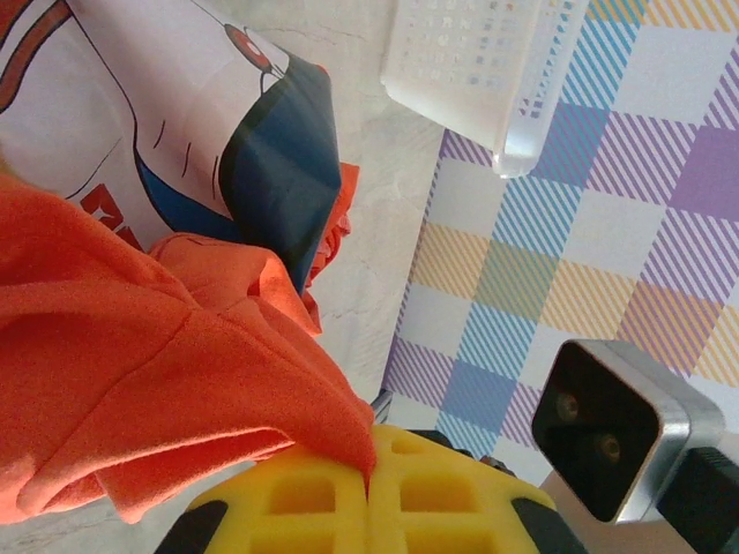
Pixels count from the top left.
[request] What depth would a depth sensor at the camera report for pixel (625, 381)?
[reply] Approximately 5.0in.
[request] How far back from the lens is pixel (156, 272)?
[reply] Approximately 3.8in.
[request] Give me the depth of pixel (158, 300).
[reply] Approximately 3.4in.
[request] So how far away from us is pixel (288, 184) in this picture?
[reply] Approximately 6.0in.
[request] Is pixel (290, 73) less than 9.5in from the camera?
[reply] Yes.
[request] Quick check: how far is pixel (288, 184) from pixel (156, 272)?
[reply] Approximately 2.5in.
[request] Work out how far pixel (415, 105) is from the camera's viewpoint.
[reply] Approximately 12.7in.
